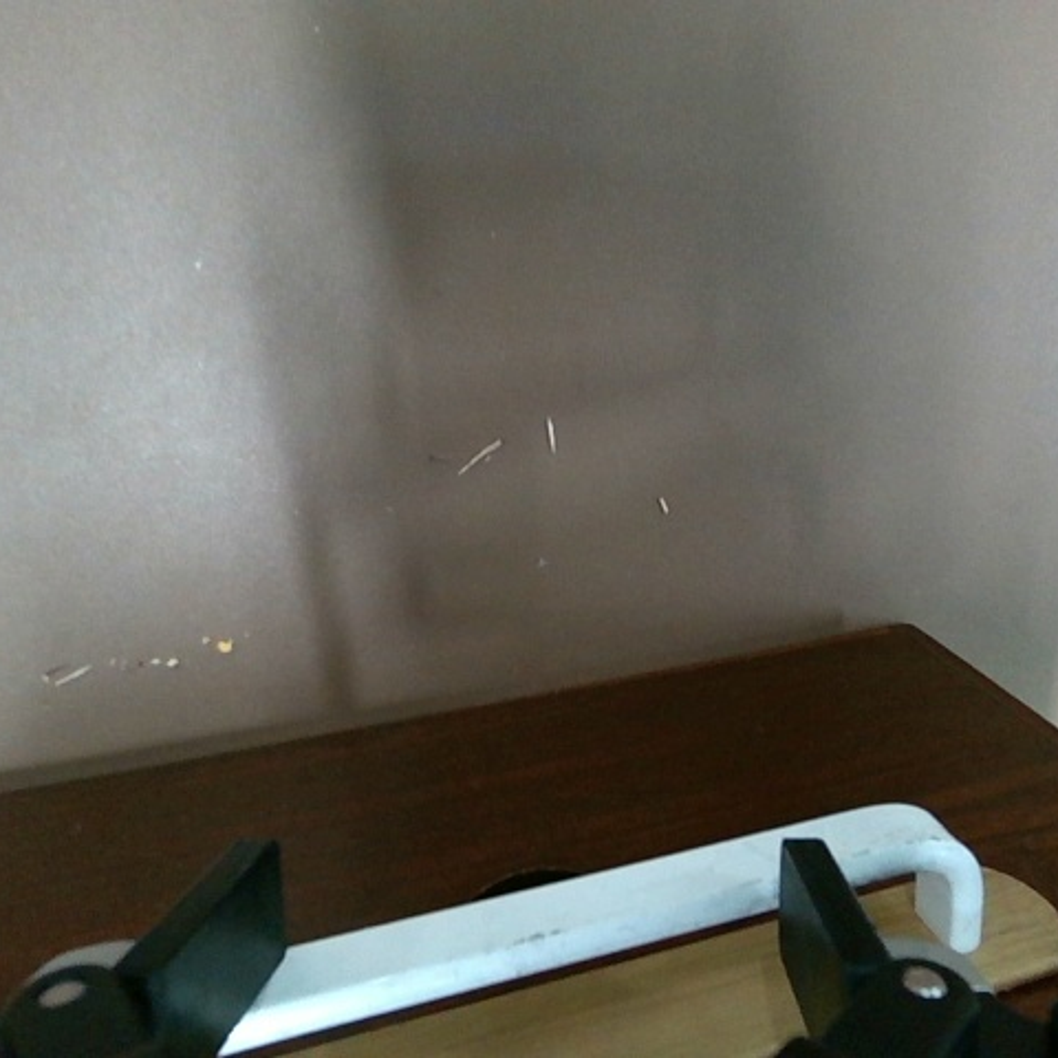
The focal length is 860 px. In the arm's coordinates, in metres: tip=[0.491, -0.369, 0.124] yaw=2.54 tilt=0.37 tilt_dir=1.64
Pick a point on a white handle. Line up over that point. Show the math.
White handle: at (620, 913)
Spot straight below the gripper: (528, 861)
Offset right in the image ≈ 0.014 m
Offset up in the image ≈ 0.000 m
Image right, in the arm's axes = (cos(yaw), sin(yaw)) = (cos(2.54), sin(2.54)) = (-0.824, 0.566)
Image up, in the arm's axes = (-sin(yaw), cos(yaw)) = (-0.566, -0.824)
Move = offset right · image right + offset up · image up = 0.014 · (-0.824, 0.566) + 0.000 · (-0.566, -0.824) = (-0.012, 0.008) m
Target = tip + move = (0.491, -0.369) + (-0.012, 0.008) = (0.479, -0.361) m
Distance to move = √((-0.012)² + 0.008²) = 0.014 m
Lined up before moving (within 0.02 m)? 0.014 < 0.02, so yes
